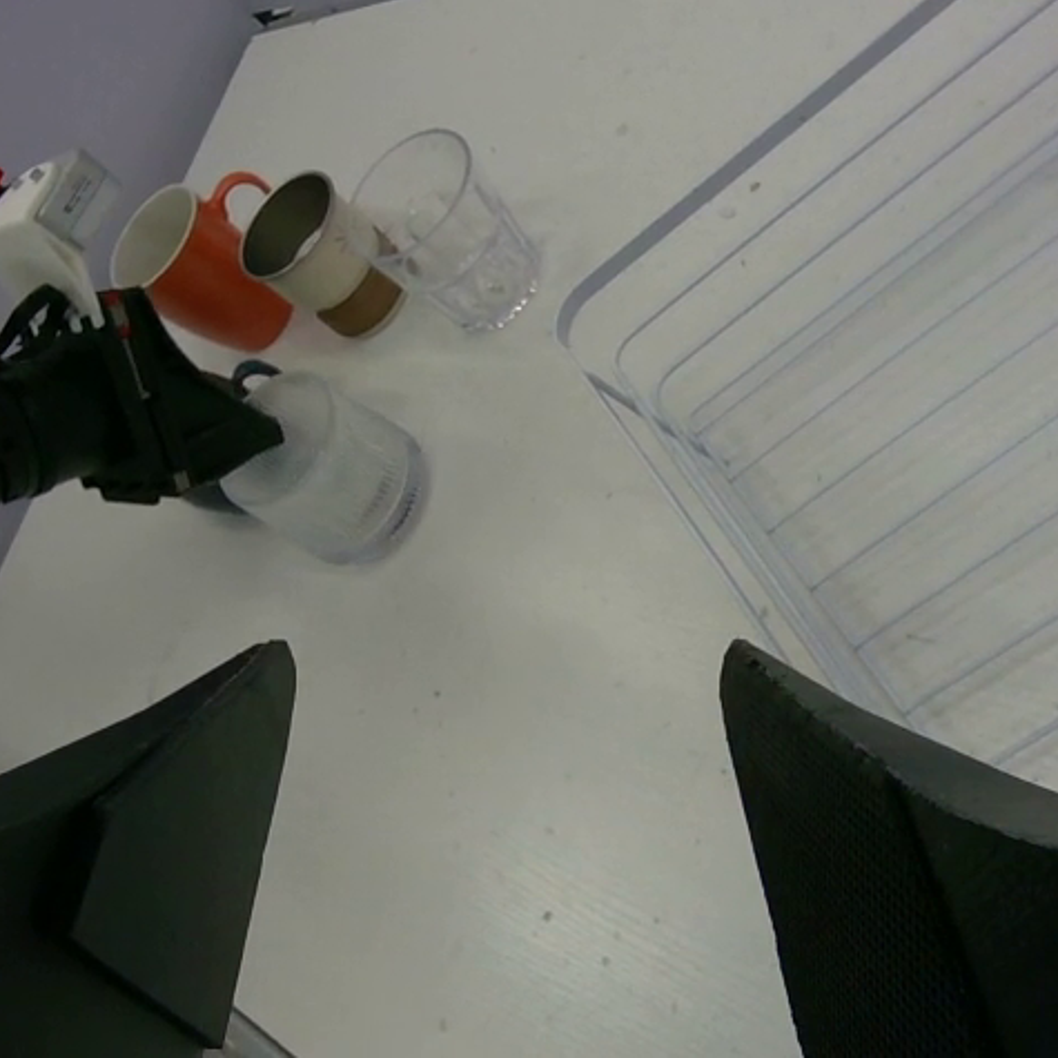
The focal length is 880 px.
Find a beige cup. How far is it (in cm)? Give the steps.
Pixel: (306, 234)
Edges: (263, 201), (386, 324)
Span in the image = sqrt((386 - 263)^2 + (324 - 201)^2) = 174 px
True span: about 10.8 cm
Distance = focal length * true span / span in the image = 880 * 10.8 / 174 = 54.6 cm
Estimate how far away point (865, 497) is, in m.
0.368
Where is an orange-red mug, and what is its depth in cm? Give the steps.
Pixel: (177, 250)
Edges: (181, 187), (210, 340)
Span in the image = sqrt((210 - 181)^2 + (340 - 187)^2) = 156 px
True span: about 10.0 cm
Distance = focal length * true span / span in the image = 880 * 10.0 / 156 = 56.4 cm
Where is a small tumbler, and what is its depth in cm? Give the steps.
Pixel: (459, 255)
Edges: (386, 154), (498, 326)
Span in the image = sqrt((498 - 386)^2 + (326 - 154)^2) = 205 px
True span: about 11.3 cm
Distance = focal length * true span / span in the image = 880 * 11.3 / 205 = 48.5 cm
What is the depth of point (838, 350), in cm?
39.7
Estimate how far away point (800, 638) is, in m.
0.361
